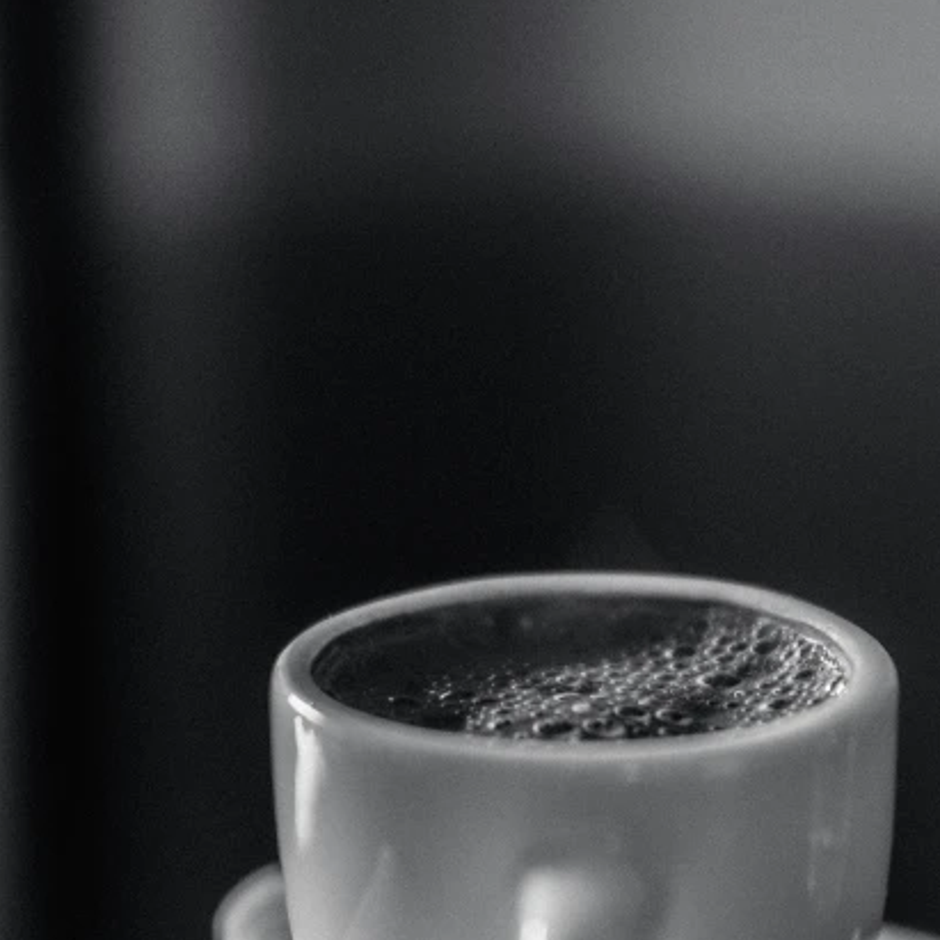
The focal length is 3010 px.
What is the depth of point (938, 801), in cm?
43.7
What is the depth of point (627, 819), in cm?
29.8
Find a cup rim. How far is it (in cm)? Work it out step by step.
Location: (586, 753)
Edge pixels: (271, 675), (893, 666)
Size in the image = sqrt((893 - 271)^2 + (675 - 666)^2) = 622 px
Actual size: about 6.6 cm
Depth = focal length * actual size / size in the image = 3010 * 6.6 / 622 = 31.9 cm
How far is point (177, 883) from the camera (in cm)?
41.3
